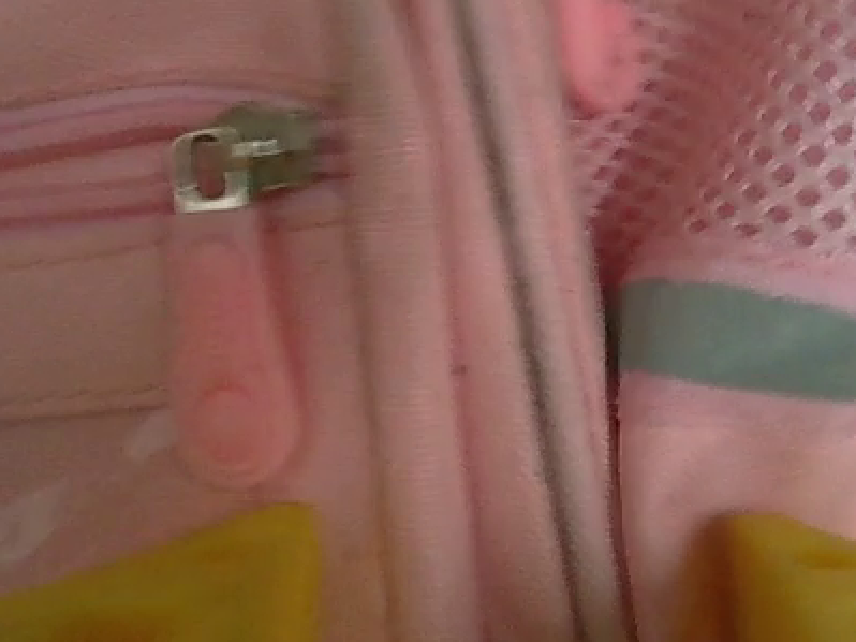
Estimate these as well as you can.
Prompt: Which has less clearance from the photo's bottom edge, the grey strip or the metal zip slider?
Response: The grey strip.

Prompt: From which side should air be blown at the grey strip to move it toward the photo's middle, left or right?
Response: Right.

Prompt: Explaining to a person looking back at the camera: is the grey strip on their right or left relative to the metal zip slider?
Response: Left.

